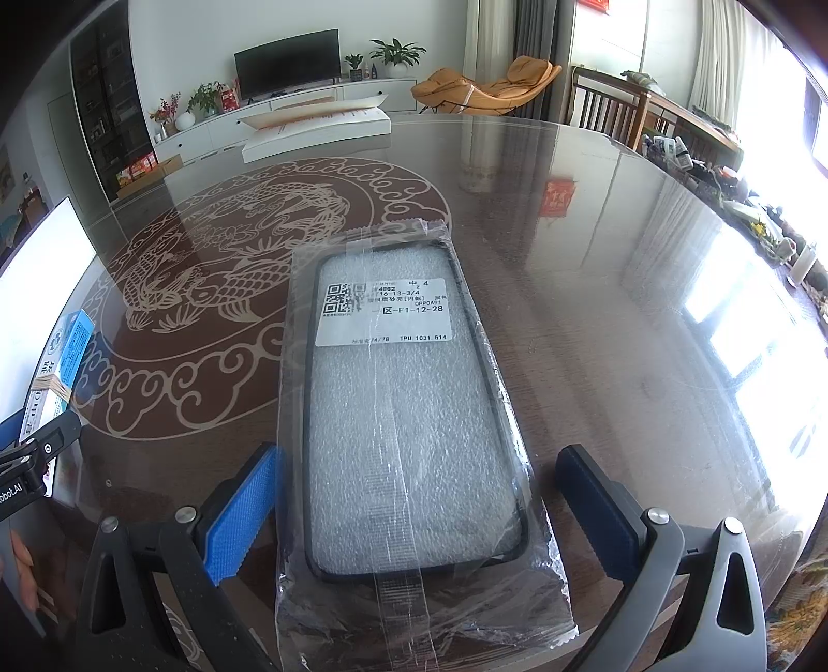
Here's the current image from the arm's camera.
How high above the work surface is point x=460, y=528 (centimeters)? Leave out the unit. 1.9
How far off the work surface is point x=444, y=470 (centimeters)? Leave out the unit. 1.9
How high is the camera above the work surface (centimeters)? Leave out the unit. 11.8
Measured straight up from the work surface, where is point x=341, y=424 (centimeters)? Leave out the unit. 1.7
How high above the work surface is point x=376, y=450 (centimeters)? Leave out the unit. 1.8
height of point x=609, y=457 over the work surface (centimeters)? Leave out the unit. 0.0
